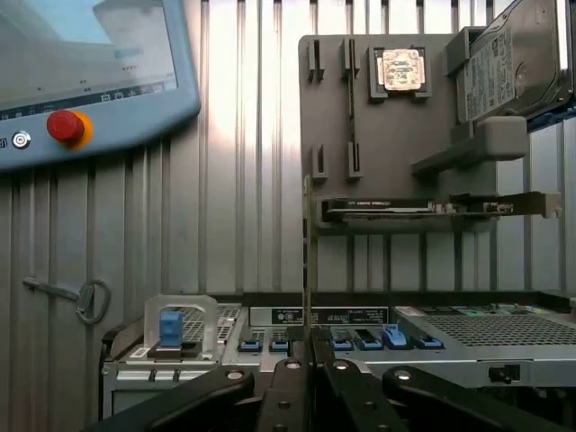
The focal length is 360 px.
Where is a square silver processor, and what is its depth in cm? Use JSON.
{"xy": [400, 67], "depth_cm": 36.9}
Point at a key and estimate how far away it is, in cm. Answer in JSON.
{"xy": [83, 296], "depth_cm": 36.9}
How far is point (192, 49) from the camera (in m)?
0.384
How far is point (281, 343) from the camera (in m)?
0.242
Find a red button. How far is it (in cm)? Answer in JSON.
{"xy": [65, 126], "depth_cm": 31.9}
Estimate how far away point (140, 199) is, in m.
0.378
